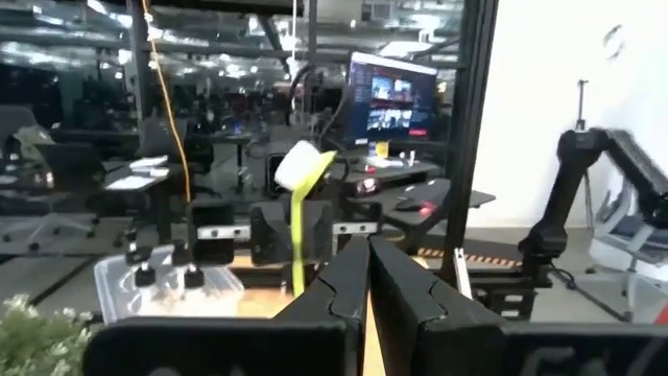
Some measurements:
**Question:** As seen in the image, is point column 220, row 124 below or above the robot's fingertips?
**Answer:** above

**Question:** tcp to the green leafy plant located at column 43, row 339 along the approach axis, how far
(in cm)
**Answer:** 18.6 cm

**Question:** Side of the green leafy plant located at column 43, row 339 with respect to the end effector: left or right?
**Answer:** left

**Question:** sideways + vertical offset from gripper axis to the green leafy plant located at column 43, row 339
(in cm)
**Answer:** left by 32.6 cm, down by 21.7 cm

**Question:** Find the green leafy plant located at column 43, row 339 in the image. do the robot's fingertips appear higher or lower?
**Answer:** higher

